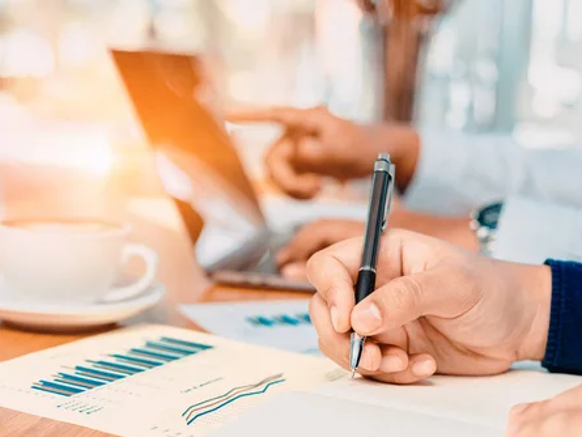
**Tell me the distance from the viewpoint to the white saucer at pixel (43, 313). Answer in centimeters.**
91.2 cm.

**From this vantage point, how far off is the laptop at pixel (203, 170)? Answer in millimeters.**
1180 mm.

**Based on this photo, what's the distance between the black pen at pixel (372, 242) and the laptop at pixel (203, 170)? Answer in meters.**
0.376 m.

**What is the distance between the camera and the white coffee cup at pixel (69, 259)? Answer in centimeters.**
93.9 cm.

